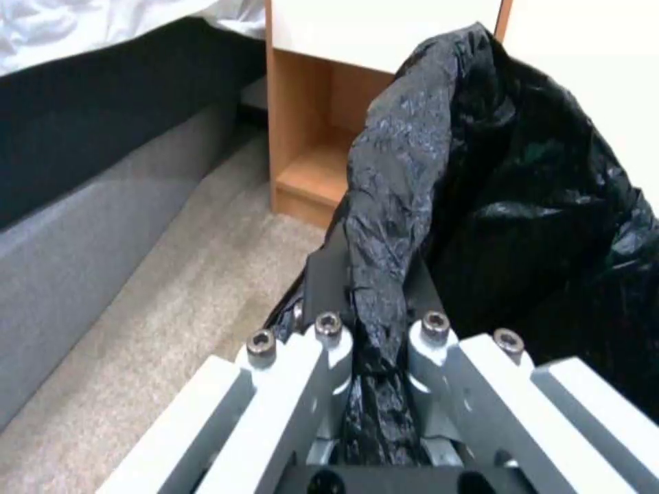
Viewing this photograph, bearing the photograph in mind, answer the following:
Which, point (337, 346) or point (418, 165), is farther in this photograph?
point (418, 165)

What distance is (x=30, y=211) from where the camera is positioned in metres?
0.41

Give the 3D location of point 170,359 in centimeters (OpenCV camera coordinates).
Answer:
(-23.9, 13.1, 50.1)

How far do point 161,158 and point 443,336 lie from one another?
667 mm

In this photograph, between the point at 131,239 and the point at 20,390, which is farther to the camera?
the point at 131,239

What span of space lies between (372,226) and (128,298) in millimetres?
592

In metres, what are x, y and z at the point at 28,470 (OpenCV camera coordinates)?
(-0.355, 0.201, 0.389)

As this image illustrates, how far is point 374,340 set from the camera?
0.09 m

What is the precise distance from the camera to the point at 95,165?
462mm

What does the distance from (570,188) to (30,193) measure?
0.53 m

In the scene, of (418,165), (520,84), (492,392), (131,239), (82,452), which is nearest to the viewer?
(492,392)

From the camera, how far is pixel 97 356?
0.49m

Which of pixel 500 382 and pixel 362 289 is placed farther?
pixel 362 289

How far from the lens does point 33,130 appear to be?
37.0cm

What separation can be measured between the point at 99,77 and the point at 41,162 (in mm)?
103

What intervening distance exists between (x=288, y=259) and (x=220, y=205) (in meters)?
0.22

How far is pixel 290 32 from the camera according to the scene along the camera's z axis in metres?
0.58

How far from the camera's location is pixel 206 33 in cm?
57.1

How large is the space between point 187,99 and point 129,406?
15.17 inches

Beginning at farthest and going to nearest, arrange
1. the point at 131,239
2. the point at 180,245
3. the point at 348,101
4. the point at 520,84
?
1. the point at 348,101
2. the point at 180,245
3. the point at 131,239
4. the point at 520,84

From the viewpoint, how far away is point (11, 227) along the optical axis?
15.24 inches

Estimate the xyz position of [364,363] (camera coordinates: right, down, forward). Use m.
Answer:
(0.010, 0.025, 0.093)

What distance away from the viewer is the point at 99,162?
0.47 meters
